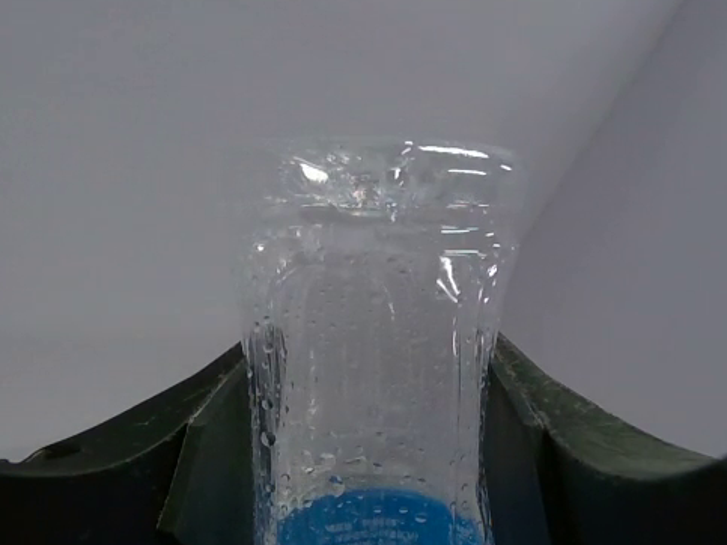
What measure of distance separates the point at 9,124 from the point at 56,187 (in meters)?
0.05

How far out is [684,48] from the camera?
1.929 ft

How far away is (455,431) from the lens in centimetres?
18.2

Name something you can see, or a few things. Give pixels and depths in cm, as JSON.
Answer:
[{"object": "bottle", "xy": [375, 402], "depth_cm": 18.0}]

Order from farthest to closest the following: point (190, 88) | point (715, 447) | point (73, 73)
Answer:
point (715, 447), point (190, 88), point (73, 73)

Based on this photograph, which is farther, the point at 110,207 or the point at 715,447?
the point at 715,447

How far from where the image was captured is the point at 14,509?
50mm

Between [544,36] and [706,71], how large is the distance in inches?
7.61

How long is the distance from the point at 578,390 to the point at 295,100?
44.5cm

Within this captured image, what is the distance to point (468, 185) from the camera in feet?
1.58

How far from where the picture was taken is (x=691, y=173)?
0.57 metres

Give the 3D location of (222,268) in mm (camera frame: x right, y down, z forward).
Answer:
(-112, -3, 479)

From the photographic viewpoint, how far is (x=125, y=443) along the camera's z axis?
0.261 feet

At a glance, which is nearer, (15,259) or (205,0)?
(205,0)

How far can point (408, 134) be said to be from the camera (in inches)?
19.69

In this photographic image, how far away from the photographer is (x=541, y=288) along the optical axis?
0.69m

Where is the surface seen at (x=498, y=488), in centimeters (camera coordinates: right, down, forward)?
(2.7, 4.2, 11.3)
